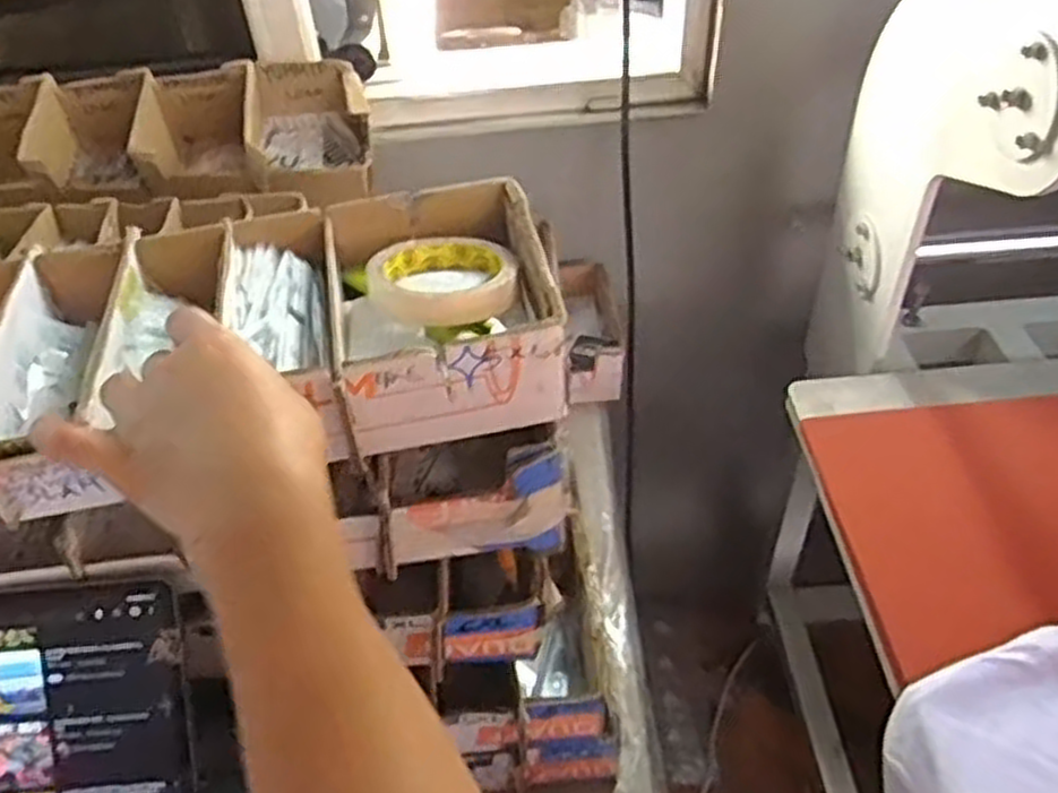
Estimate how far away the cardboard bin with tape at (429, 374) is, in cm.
53.1
